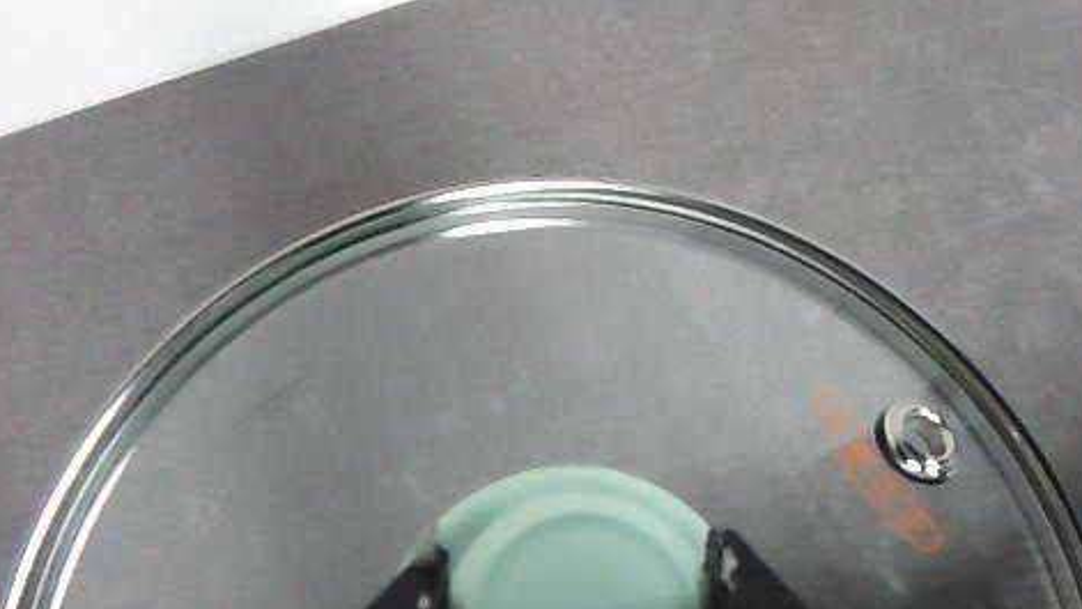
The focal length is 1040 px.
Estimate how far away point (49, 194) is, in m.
0.45
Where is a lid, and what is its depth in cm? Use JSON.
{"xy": [646, 352], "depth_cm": 41.4}
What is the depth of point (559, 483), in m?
0.12
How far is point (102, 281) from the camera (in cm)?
43.6
